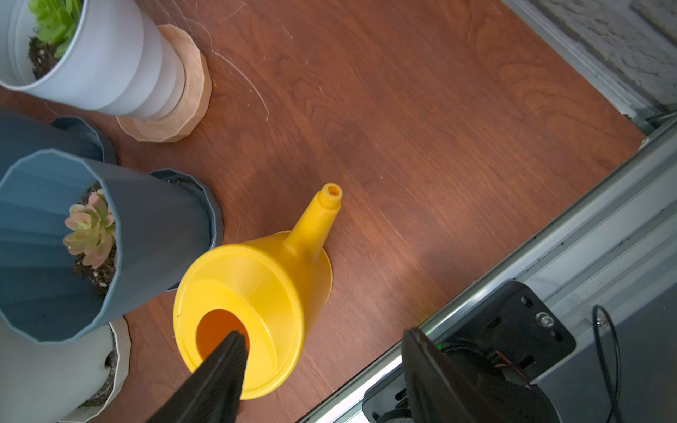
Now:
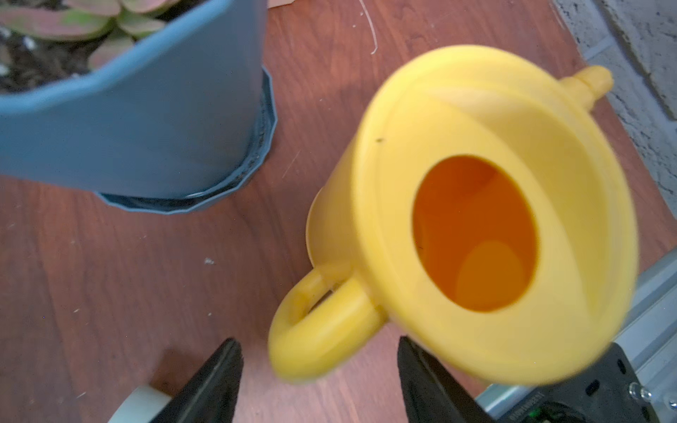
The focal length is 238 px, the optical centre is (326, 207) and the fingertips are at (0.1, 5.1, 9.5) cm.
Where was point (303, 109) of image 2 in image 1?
[235, 188]
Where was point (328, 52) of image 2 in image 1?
[237, 137]
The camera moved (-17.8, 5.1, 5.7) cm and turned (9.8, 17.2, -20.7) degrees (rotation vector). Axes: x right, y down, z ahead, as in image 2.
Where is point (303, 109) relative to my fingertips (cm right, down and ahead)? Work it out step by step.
Match in image 1: (235, 188)
Lens distortion: small
Without the rotation = (235, 188) rotated by (-9.8, -17.2, 20.7) degrees = (151, 178)
Shift in x = 151 - 303 = -152 px
Pixels from centre = 151 - 326 = -175 px
Depth = (focal length * move right - pixels from centre * move ahead) / shift = (238 * (-17.8) - (-175) * 5.7) / (-152) = (-4236.4 - (-997.5)) / (-152) = -3238.9 / (-152) = 21.3 cm
Right of the camera ≈ -2.1 cm
Down from the camera ≈ -8.2 cm
Offset = (right, down, depth) - fingertips = (-2.1, -8.2, 21.3) - (0.1, 5.1, 9.5) = (-2.2, -13.3, 11.8) cm
Between the fingers? no
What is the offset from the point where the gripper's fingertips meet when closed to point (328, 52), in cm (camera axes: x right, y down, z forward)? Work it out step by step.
Match in image 1: (237, 137)
Lens distortion: small
Without the rotation = (237, 137) rotated by (-9.8, -17.2, 20.7) degrees = (180, 129)
Shift in x = 180 - 328 = -148 px
Pixels from centre = 180 - 326 = -146 px
Depth = (focal length * move right - pixels from centre * move ahead) / shift = (238 * (-17.8) - (-146) * 5.7) / (-148) = (-4236.4 - (-832.2)) / (-148) = -3404.2 / (-148) = 23.0 cm
Right of the camera ≈ 0.2 cm
Down from the camera ≈ -14.0 cm
Offset = (right, down, depth) - fingertips = (0.2, -14.0, 23.0) - (0.1, 5.1, 9.5) = (0.1, -19.1, 13.5) cm
Between the fingers? no
